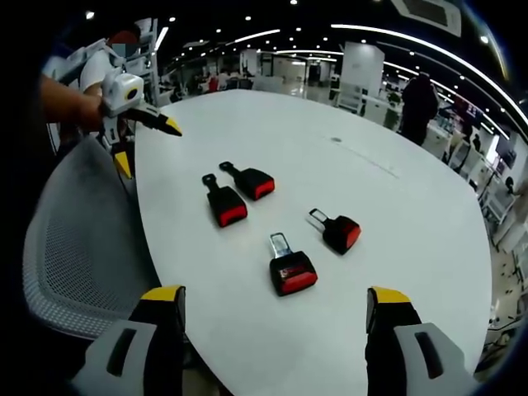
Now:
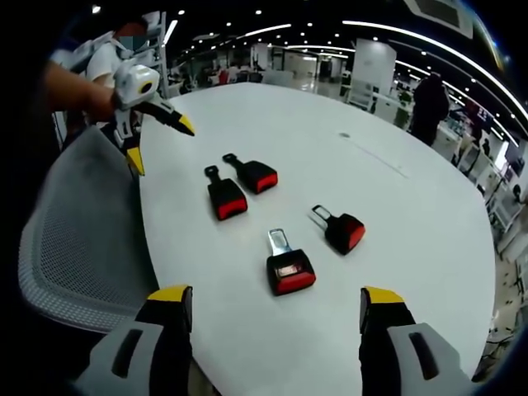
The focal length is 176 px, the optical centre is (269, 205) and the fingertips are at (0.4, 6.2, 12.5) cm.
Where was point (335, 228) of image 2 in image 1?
[332, 230]
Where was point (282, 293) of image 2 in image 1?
[286, 293]
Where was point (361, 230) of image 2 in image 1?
[357, 230]
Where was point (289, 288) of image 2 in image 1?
[293, 288]
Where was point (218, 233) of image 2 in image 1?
[220, 239]
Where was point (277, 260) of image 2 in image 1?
[280, 262]
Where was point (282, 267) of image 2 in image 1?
[285, 268]
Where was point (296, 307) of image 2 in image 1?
[299, 306]
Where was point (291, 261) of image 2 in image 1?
[293, 262]
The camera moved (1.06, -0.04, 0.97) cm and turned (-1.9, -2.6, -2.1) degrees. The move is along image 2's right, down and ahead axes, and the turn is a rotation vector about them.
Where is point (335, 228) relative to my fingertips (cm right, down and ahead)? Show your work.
In image 1: (332, 230)
Lens distortion: small
Corrected for the turn = (332, 230) rotated by (1.9, 2.6, 2.1) degrees = (340, 227)
Shift in x = 340 - 335 = 5 px, too small to triangulate
Estimated depth ≈ 23.4 cm
Right of the camera ≈ 9.3 cm
Down from the camera ≈ 3.4 cm
From the fingertips = (right, down, depth) - fingertips = (9.3, 3.4, 23.4) - (0.4, 6.2, 12.5) = (8.9, -2.8, 10.9) cm
Is that point where the fingertips would close? no
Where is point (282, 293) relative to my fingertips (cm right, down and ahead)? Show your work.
In image 1: (286, 293)
Lens distortion: small
Corrected for the turn = (286, 293) rotated by (1.9, 2.6, 2.1) degrees = (291, 287)
Shift in x = 291 - 282 = 9 px, too small to triangulate
Estimated depth ≈ 19.0 cm
Right of the camera ≈ 1.5 cm
Down from the camera ≈ 10.5 cm
From the fingertips = (right, down, depth) - fingertips = (1.5, 10.5, 19.0) - (0.4, 6.2, 12.5) = (1.1, 4.3, 6.5) cm
Is that point where the fingertips would close? no
